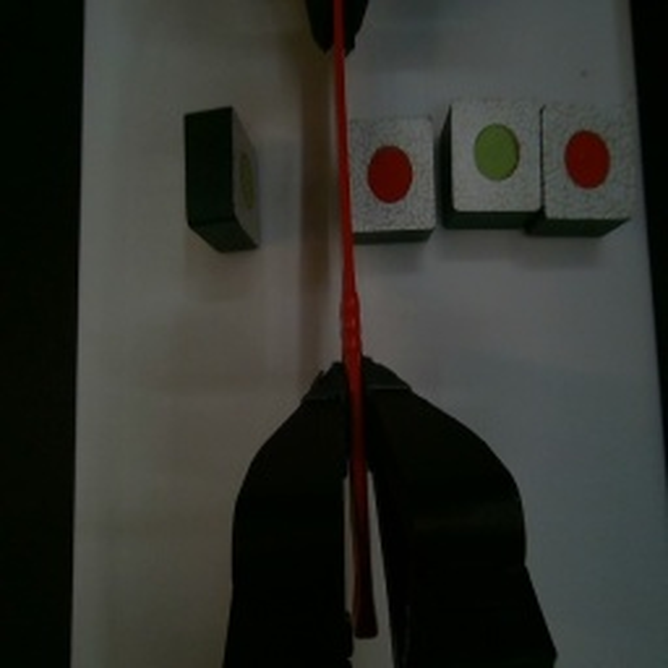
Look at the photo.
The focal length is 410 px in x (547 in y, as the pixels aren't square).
depth of the point at (567, 486): 15.4 cm
the point at (197, 622) camera distance: 16.1 cm
the point at (499, 272) z distance from camera: 16.1 cm
lens-to-point at (197, 311) distance: 16.9 cm
the point at (116, 66) distance from lens: 17.7 cm
